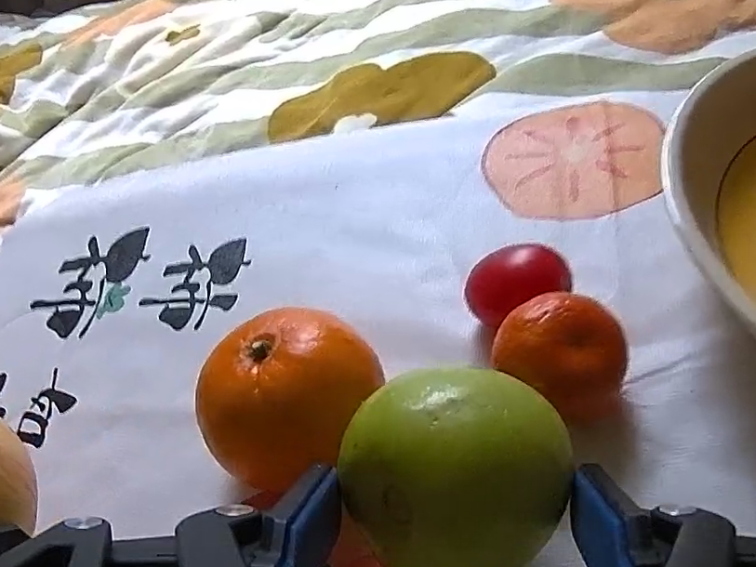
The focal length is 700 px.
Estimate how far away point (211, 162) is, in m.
0.360
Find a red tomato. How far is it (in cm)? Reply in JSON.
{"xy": [515, 283], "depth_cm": 22.2}
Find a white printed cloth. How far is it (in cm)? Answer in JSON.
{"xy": [366, 226], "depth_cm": 29.0}
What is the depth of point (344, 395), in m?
0.192
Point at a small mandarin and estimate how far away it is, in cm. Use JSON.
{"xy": [557, 346], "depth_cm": 19.1}
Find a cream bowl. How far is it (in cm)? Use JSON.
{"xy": [693, 190], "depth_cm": 22.3}
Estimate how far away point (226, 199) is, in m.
0.328
